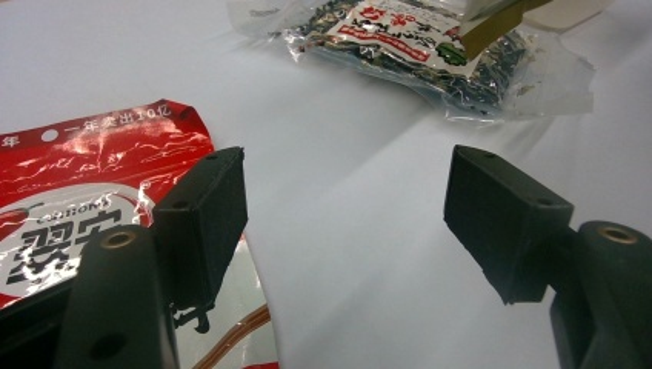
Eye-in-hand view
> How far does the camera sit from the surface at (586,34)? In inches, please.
13.4
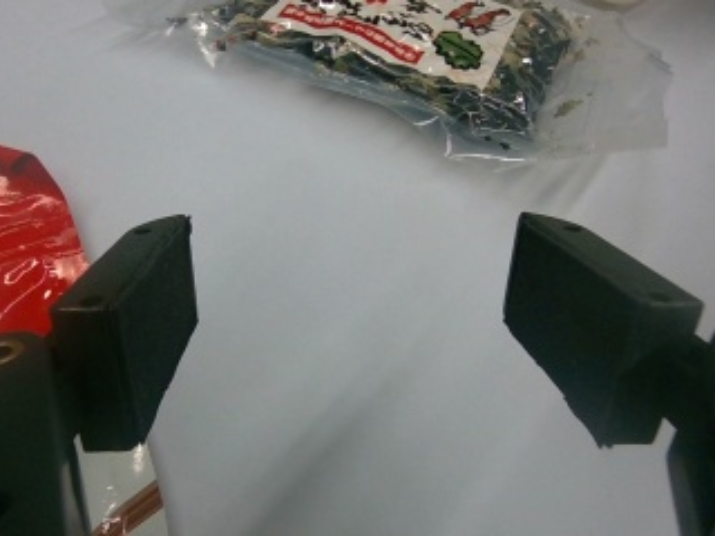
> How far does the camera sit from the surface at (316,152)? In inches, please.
8.4
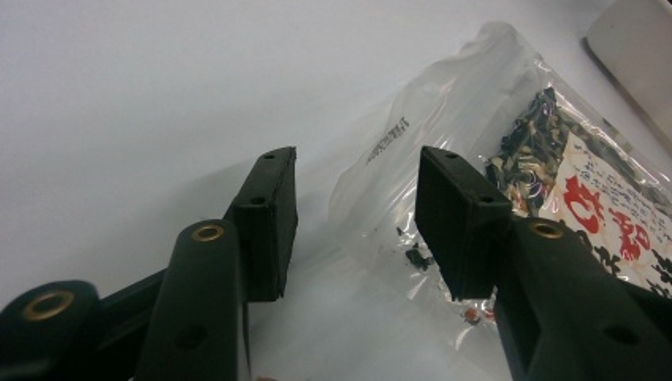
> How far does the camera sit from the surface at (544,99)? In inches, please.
7.7
